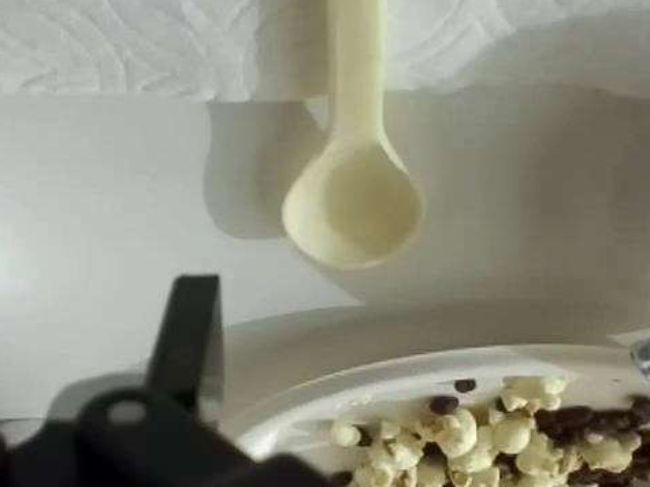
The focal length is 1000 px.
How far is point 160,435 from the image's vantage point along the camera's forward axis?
11.1 cm

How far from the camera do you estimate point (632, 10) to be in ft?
0.683

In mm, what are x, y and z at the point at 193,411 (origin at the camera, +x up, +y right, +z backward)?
(-20, -16, -124)

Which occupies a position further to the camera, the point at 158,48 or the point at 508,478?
the point at 508,478

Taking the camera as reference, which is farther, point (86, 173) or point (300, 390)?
point (300, 390)

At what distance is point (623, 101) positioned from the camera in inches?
9.20

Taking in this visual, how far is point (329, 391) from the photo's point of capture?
0.316 meters

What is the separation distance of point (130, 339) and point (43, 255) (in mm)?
56

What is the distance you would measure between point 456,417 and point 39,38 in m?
0.214

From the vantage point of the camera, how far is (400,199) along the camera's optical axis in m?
0.262

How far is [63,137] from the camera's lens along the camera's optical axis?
0.243 meters

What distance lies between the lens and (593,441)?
383 mm

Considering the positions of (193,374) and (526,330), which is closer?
(193,374)

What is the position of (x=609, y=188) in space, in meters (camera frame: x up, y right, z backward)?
(0.015, 0.074, -0.264)

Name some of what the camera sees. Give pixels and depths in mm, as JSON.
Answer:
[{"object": "white plain-rimmed bowl", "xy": [491, 359], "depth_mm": 300}]

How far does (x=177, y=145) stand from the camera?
9.66 inches

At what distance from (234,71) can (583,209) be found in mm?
107

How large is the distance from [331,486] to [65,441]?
0.123 feet
